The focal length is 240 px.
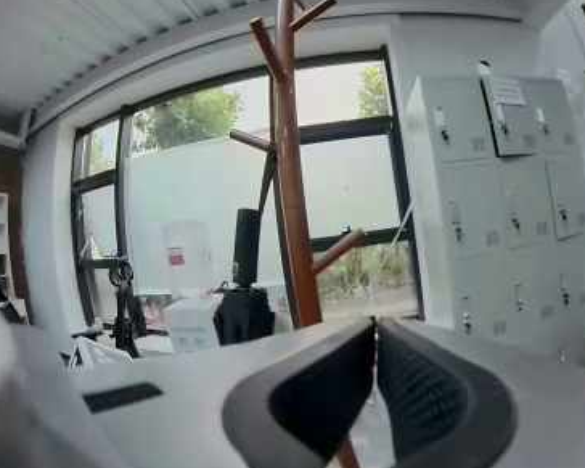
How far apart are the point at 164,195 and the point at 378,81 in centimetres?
201.7

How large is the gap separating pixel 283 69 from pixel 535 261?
1.27 metres

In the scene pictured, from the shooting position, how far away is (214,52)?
160.4 centimetres

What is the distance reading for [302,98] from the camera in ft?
5.72

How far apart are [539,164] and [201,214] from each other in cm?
228.7

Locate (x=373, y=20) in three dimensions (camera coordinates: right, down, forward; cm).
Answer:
(46.1, -151.2, 125.5)

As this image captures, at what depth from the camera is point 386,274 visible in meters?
1.72

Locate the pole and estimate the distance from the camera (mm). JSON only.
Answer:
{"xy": [286, 105], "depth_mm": 320}

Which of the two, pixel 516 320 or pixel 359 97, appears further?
pixel 359 97

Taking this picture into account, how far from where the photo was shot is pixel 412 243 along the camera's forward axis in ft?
5.20

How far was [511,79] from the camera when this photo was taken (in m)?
0.69

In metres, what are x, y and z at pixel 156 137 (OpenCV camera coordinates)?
(-1.278, -0.809, 2.129)

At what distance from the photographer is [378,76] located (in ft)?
5.12

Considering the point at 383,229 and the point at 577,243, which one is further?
the point at 383,229

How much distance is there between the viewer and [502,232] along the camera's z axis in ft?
2.62

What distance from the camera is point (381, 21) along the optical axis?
124.1 centimetres

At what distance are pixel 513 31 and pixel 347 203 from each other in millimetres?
1982

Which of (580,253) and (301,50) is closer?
(580,253)
